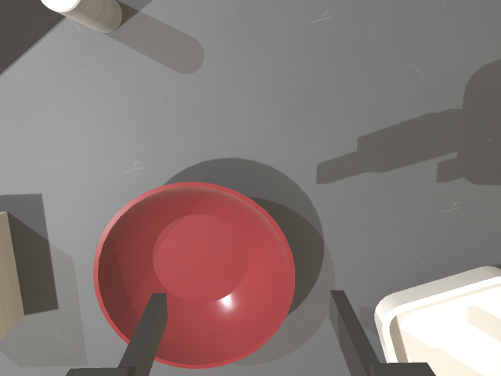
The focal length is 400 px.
Prompt: Looking down from my wrist, is the bowl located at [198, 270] off to my left? Return a boolean.
Response: True

Prompt: Up or down, and how much, to bring the fingers in line with the cylinder in the wrist camera picture? Reply in plain English.
Response: From the hand camera's perspective, the cylinder is offset from the gripper centerline by 121 mm up.

Prompt: How much farther forward along the tool axis is the bowl than the fingertips? Reply in plain English.
Response: The along-axis distance from the fingertips to the bowl works out to 122 mm.

Prompt: fingertips—the tray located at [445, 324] distance? Reply in plain English.
Response: The gap from the gripper tips to the tray is around 212 mm.

Prompt: From the fingertips, how far forward (along the gripper axis) is the cylinder? Reply in plain English.
Response: The forward distance from the fingertips along the tool axis to the cylinder is 81 mm.

